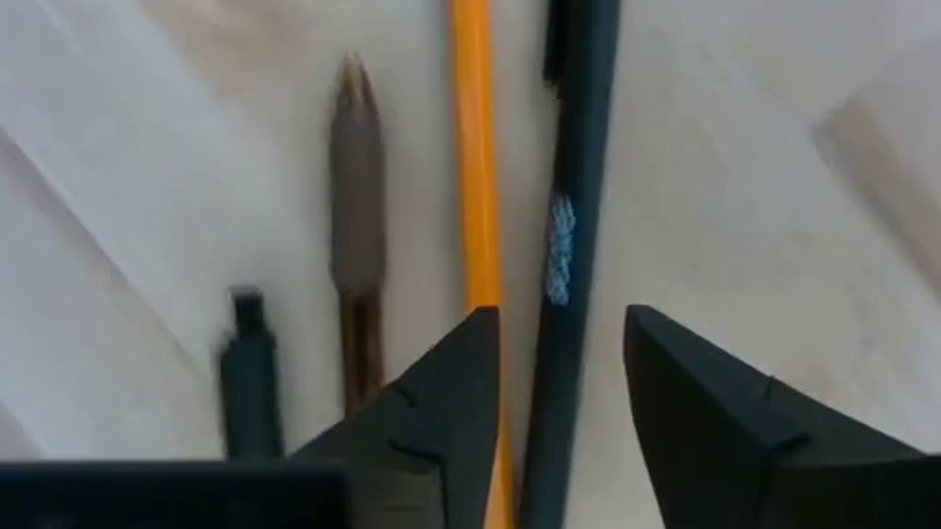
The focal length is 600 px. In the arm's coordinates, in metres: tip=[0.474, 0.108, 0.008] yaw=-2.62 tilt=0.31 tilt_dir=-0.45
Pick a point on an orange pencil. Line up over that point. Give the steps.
Orange pencil: at (467, 127)
Spot straight below the gripper: (582, 327)
Offset right in the picture ≈ -0.024 m
Offset up in the picture ≈ 0.039 m
Picture right, in the arm's axes = (cos(yaw), sin(yaw)) = (cos(-2.62), sin(-2.62)) = (-0.867, -0.498)
Picture up, in the arm's axes = (-sin(yaw), cos(yaw)) = (0.498, -0.867)
Move = offset right × picture right + offset up × picture up = -0.024 × (-0.867, -0.498) + 0.039 × (0.498, -0.867) = (0.040, -0.022) m
Goal = tip + move = (0.474, 0.108) + (0.040, -0.022) = (0.514, 0.086) m
Distance to move = √(0.040² + (-0.022)²) = 0.046 m
Lined up already (within 0.02 m)? 0.046 ≥ 0.02, so no
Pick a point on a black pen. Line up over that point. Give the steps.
Black pen: at (565, 184)
Spot straight below the gripper: (582, 327)
Offset right in the picture ≈ -0.004 m
Offset up in the picture ≈ 0.028 m
Picture right, in the arm's axes = (cos(yaw), sin(yaw)) = (cos(-2.62), sin(-2.62)) = (-0.867, -0.498)
Picture up, in the arm's axes = (-sin(yaw), cos(yaw)) = (0.498, -0.867)
Move = offset right × picture right + offset up × picture up = -0.004 × (-0.867, -0.498) + 0.028 × (0.498, -0.867) = (0.017, -0.022) m
Goal = tip + move = (0.474, 0.108) + (0.017, -0.022) = (0.491, 0.086) m
Distance to move = √(0.017² + (-0.022)²) = 0.028 m
Lined up already (within 0.02 m)? 0.028 ≥ 0.02, so no
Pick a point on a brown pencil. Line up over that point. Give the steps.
Brown pencil: at (355, 201)
Spot straight below the gripper: (582, 327)
Offset right in the picture ≈ -0.046 m
Offset up in the picture ≈ 0.024 m
Picture right, in the arm's axes = (cos(yaw), sin(yaw)) = (cos(-2.62), sin(-2.62)) = (-0.867, -0.498)
Picture up, in the arm's axes = (-sin(yaw), cos(yaw)) = (0.498, -0.867)
Move = offset right × picture right + offset up × picture up = -0.046 × (-0.867, -0.498) + 0.024 × (0.498, -0.867) = (0.052, 0.002) m
Goal = tip + move = (0.474, 0.108) + (0.052, 0.002) = (0.526, 0.110) m
Distance to move = √(0.052² + 0.002²) = 0.052 m
Lined up already (within 0.02 m)? 0.052 ≥ 0.02, so no
